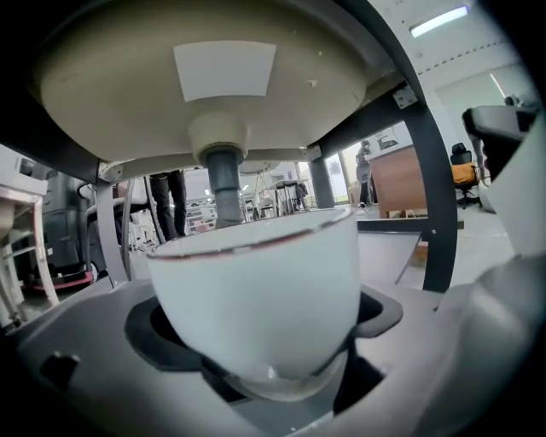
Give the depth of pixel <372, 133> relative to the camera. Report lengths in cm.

24 cm

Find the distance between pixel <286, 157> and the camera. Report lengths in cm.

41 cm

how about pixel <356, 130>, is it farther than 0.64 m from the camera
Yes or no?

No

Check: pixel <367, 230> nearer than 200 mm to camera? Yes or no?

No

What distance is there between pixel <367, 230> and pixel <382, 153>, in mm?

658 mm

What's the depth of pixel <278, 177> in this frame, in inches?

104 in

